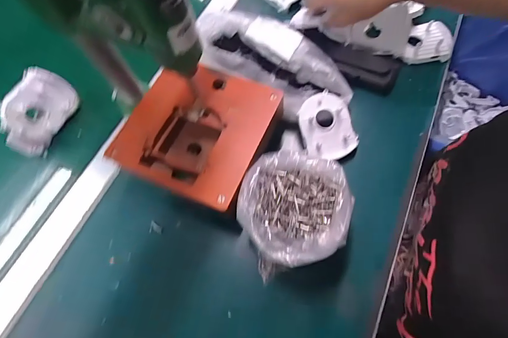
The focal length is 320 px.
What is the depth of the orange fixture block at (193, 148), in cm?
37.6
